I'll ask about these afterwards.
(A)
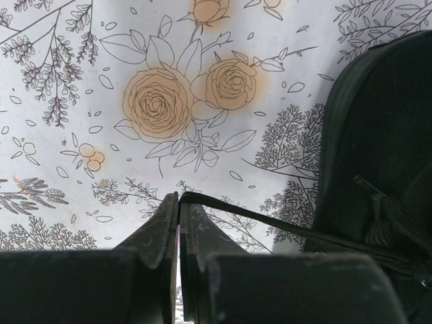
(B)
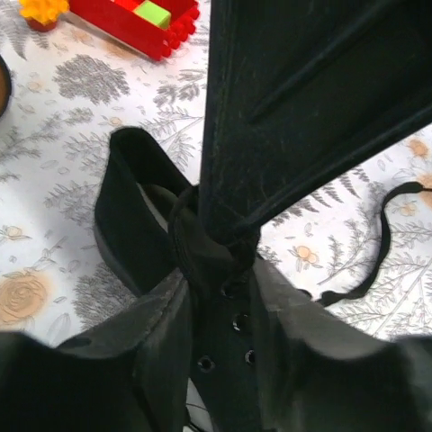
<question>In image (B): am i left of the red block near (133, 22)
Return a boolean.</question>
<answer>false</answer>
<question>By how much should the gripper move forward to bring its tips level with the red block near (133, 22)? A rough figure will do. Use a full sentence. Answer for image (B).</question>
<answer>The forward offset of the red block near (133, 22) from the gripper's fingertips along the gripper's pointing direction is 27 cm.</answer>
